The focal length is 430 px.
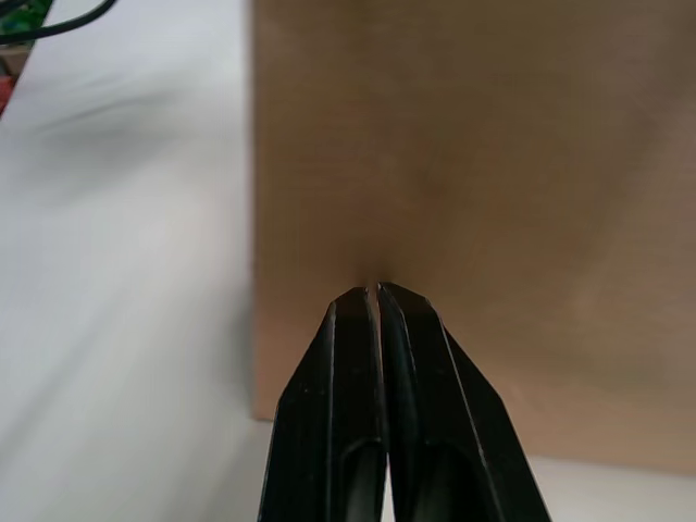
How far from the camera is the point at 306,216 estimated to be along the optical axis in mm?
89

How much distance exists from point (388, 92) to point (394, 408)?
0.172ft

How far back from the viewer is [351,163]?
0.265ft

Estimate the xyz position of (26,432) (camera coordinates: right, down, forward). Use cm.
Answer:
(-11.3, 6.2, 15.1)

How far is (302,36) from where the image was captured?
0.07 meters

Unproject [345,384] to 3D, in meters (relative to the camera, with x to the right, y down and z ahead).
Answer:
(0.000, 0.019, 0.064)

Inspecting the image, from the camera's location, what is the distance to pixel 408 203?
0.09 meters

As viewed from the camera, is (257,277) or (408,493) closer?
(408,493)

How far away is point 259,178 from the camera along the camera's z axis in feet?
0.28

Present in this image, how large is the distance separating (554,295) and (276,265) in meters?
0.06

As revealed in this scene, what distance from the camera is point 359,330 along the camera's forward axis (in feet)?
0.24

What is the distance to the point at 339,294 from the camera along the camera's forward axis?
99mm

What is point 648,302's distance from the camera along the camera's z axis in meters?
0.09

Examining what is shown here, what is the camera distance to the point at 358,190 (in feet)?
0.28

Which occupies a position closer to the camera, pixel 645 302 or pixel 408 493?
pixel 408 493

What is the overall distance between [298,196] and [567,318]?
6.5cm

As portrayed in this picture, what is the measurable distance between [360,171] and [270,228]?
24mm

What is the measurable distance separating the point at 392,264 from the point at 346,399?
0.127ft

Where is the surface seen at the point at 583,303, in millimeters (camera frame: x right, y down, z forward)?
(52, 10, 93)

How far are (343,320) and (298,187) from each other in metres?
0.03
